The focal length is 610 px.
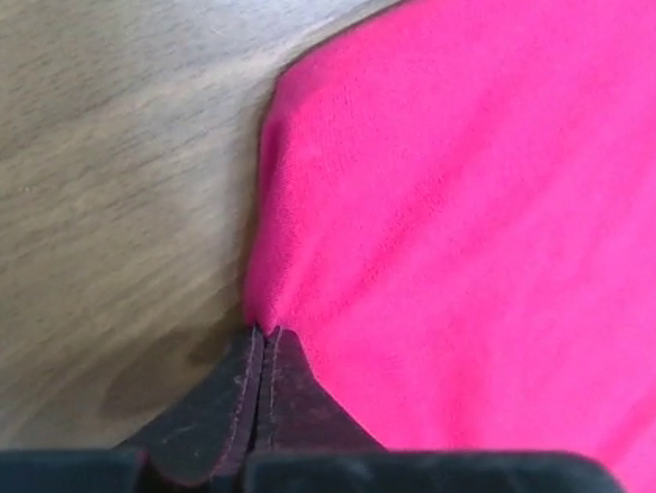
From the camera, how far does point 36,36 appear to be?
111mm

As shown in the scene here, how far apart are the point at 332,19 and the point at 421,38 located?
0.024 m

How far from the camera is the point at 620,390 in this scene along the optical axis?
232 mm

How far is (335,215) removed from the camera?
15.0 cm

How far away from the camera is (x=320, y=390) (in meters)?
0.100

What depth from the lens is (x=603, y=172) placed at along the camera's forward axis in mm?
192

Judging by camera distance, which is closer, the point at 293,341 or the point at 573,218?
the point at 293,341

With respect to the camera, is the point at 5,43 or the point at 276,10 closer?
the point at 5,43

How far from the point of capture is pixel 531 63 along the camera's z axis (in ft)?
0.545

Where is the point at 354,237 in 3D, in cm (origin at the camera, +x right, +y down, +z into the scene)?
(0.6, -0.2, 15.5)

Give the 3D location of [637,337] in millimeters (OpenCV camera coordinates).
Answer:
(112, 33, 226)

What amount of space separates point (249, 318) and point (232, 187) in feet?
0.107

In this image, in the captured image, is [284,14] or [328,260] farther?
[328,260]

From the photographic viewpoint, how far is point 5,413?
0.418 ft

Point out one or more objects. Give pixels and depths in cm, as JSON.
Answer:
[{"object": "shirt", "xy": [539, 199], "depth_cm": 18.2}]

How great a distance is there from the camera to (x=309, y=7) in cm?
13.4

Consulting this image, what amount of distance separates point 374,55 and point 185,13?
4.4 centimetres

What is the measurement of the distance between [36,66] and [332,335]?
9.3 centimetres
